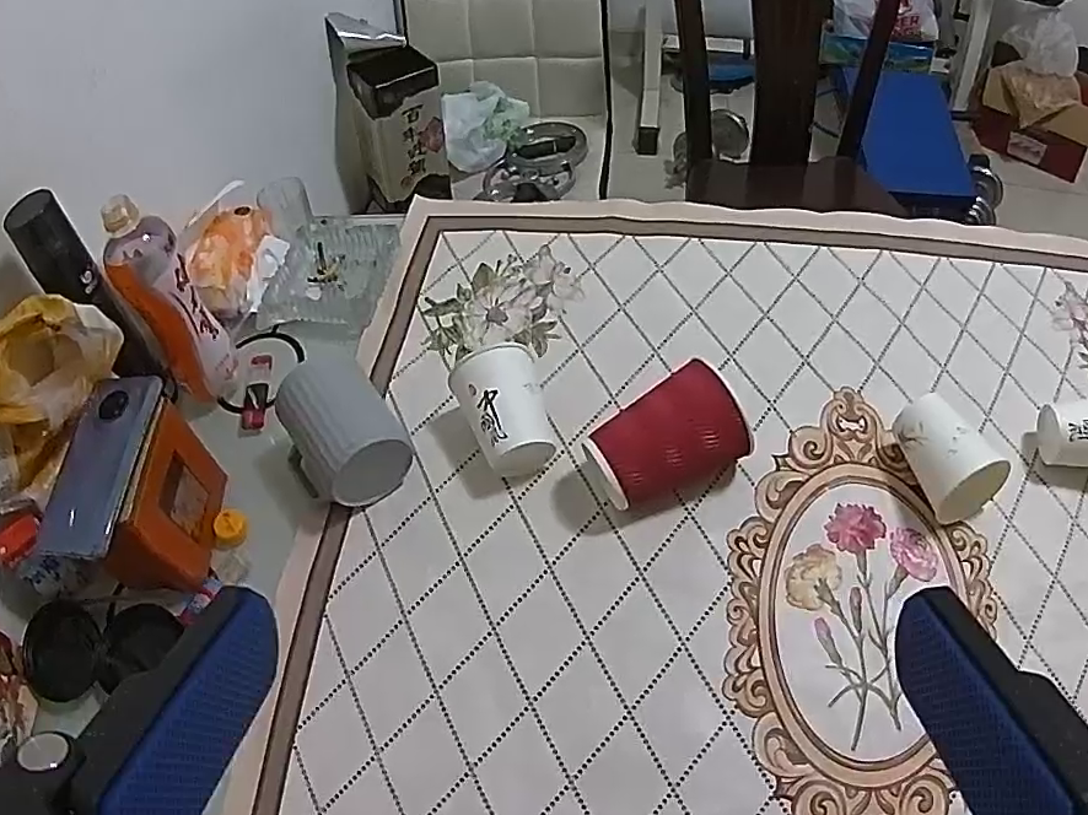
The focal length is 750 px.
Q1. What's the biggest dimension of the grey cup at (344, 430)?
(a) 12.8 cm
(b) 27.7 cm
A1. (a) 12.8 cm

Q2. Range to the red cup at (669, 436)?
(a) 54.2 cm
(b) 80.9 cm
A2. (a) 54.2 cm

Q3. What's the distance to the table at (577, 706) from the camera position?
(a) 24.6 cm
(b) 48.3 cm
A3. (b) 48.3 cm

Q4. the depth at the grey cup at (344, 430)?
(a) 109.1 cm
(b) 27.5 cm
(c) 54.8 cm
A4. (c) 54.8 cm

